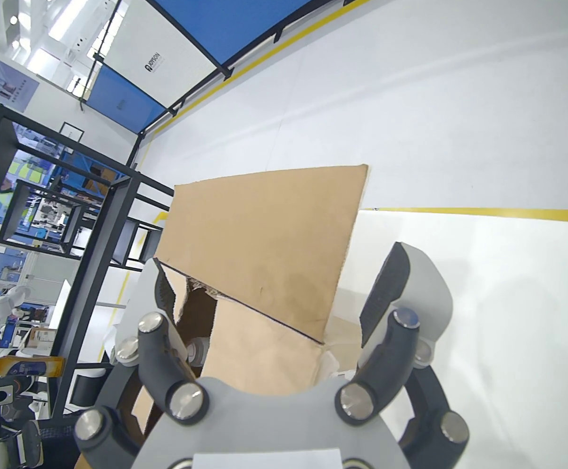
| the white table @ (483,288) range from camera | 21.4 cm |
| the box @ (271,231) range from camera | 19.3 cm |
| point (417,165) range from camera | 89.7 cm |
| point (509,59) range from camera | 79.1 cm |
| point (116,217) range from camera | 66.6 cm |
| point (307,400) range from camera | 6.0 cm |
